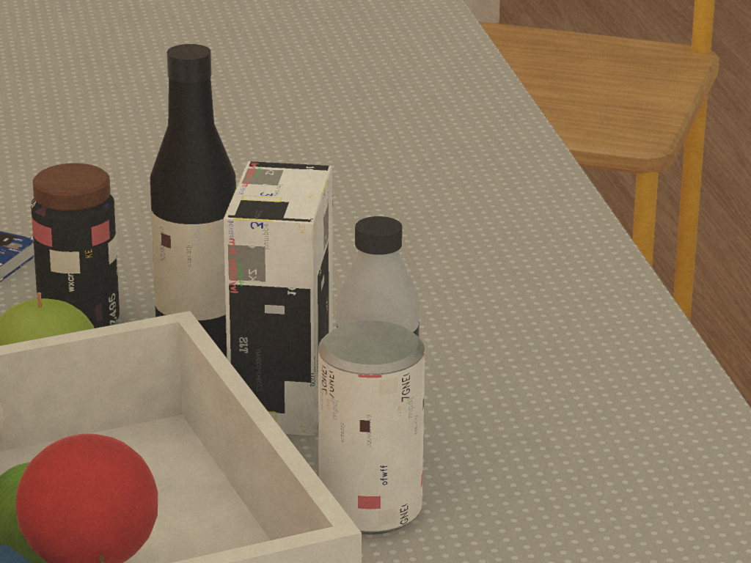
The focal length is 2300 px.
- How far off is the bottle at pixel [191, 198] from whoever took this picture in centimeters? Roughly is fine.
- 159 cm.
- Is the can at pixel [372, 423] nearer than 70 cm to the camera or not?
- No.
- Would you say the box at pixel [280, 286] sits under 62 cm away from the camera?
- No.
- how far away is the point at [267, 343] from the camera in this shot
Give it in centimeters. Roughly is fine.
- 153 cm.
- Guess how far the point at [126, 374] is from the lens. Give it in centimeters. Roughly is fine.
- 155 cm.
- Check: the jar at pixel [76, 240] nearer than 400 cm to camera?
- Yes.
